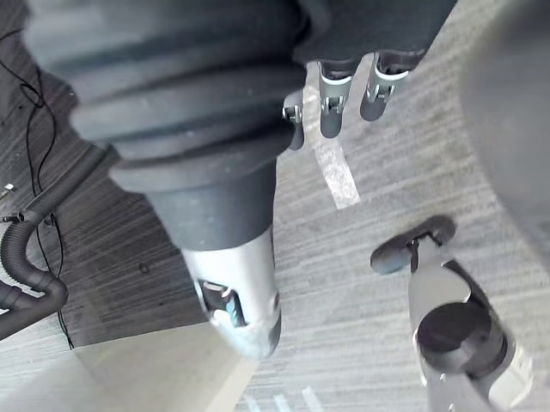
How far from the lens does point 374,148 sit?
22.06 inches

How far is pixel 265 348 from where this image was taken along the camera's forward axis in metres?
0.136

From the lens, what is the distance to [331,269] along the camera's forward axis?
0.651m

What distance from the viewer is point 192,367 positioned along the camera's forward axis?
0.680m

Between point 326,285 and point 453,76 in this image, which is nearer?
point 453,76

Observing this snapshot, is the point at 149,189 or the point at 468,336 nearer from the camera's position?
the point at 149,189

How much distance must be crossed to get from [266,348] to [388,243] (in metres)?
0.520

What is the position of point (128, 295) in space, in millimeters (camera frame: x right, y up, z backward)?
(-517, -293, -957)

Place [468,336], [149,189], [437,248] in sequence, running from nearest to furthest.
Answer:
1. [149,189]
2. [468,336]
3. [437,248]

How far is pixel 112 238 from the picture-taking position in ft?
3.041

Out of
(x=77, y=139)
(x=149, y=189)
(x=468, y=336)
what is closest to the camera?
(x=149, y=189)

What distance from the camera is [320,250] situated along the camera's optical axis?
0.651m

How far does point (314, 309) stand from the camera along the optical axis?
27.16 inches

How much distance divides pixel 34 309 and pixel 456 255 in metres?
1.186

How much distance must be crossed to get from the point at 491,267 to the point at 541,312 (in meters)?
0.132

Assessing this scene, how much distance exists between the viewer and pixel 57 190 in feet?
2.607

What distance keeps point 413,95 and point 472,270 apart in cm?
37.9

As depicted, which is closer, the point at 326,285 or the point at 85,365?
the point at 326,285

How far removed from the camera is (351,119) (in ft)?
1.857

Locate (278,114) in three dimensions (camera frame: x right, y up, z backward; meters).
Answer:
(0.002, 0.024, -0.060)

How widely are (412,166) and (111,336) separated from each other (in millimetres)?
1214

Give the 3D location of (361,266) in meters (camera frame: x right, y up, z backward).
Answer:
(0.221, -0.120, -0.621)

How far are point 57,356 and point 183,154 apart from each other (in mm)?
1688
